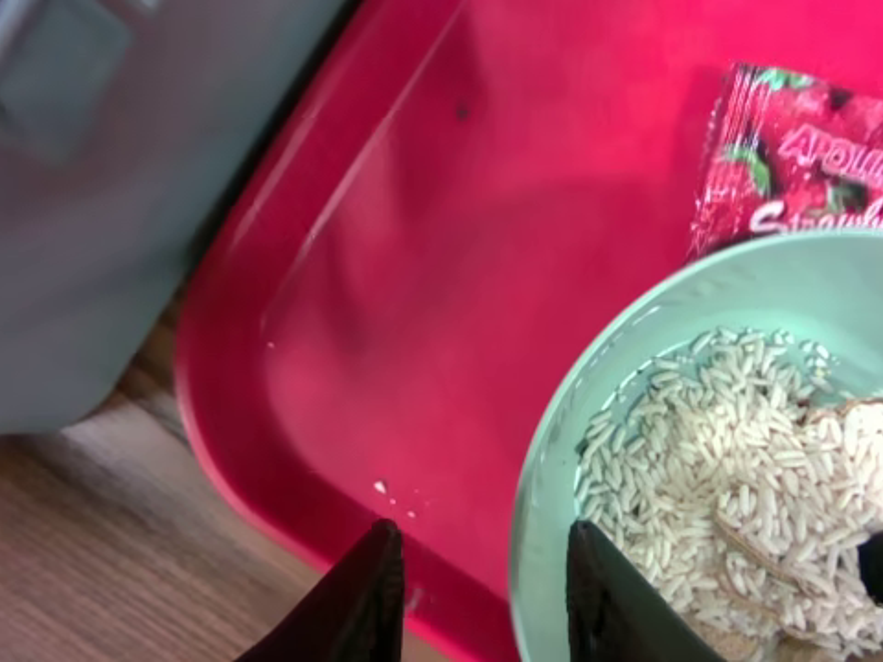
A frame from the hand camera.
**Question:** Based on the wrist camera, what up or down move of the end effector aligns it with the red snack wrapper?
(a) 48 mm down
(b) 48 mm up
**Answer:** b

**Question:** How far away does the red snack wrapper sit from the point where this was shot?
(a) 149 mm
(b) 282 mm
**Answer:** a

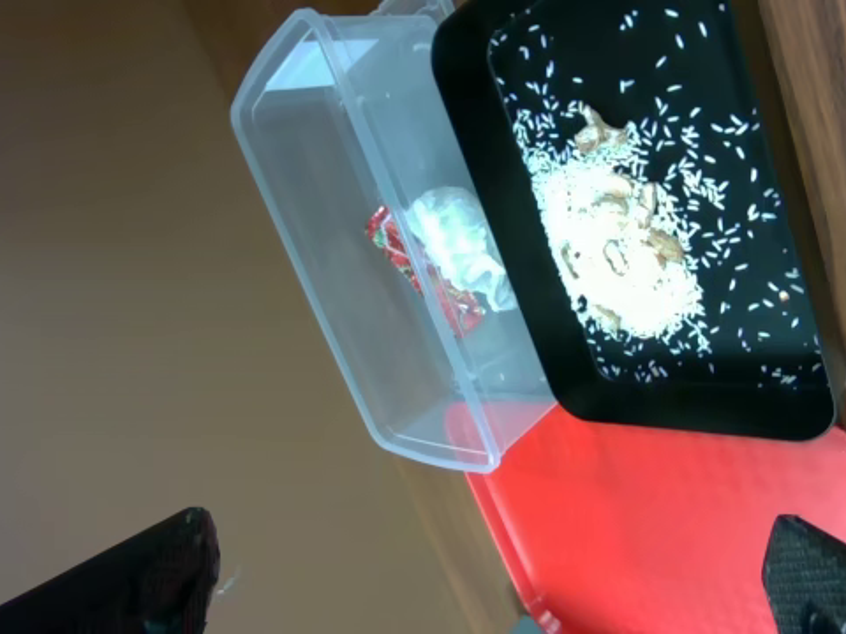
**Question:** How far away does the black tray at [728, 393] sit from the point where this was shot?
(a) 341 mm
(b) 159 mm
(c) 75 mm
**Answer:** a

